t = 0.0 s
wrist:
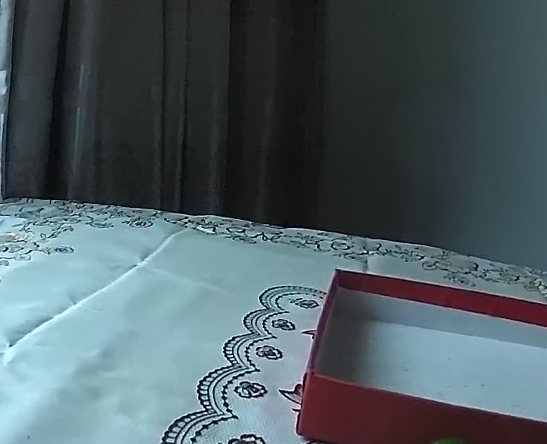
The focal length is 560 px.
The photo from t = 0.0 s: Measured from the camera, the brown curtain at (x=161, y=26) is 932 mm away.
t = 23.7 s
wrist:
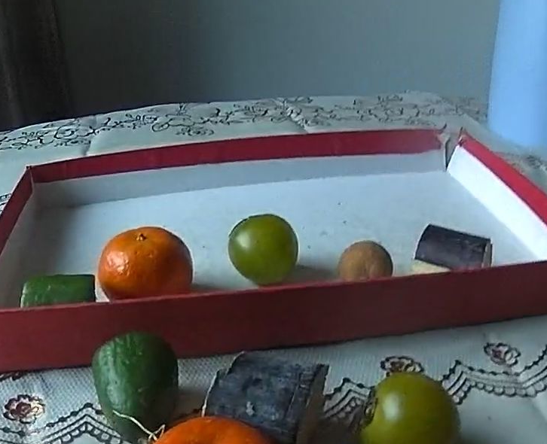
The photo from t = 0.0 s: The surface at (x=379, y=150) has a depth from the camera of 1348 mm.
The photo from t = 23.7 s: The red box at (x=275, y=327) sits 231 mm from the camera.
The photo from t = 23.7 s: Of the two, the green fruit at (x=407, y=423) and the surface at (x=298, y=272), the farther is the surface at (x=298, y=272).
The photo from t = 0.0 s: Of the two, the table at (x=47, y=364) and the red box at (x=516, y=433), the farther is the table.
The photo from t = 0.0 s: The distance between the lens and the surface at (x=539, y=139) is 1141 mm.
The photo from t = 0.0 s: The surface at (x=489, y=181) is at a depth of 1215 mm.
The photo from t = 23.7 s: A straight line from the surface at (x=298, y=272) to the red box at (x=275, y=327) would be 70 mm long.
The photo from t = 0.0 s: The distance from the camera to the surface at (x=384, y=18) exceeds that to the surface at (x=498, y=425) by 1068 mm.
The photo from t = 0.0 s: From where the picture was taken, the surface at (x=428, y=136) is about 1278 mm away.
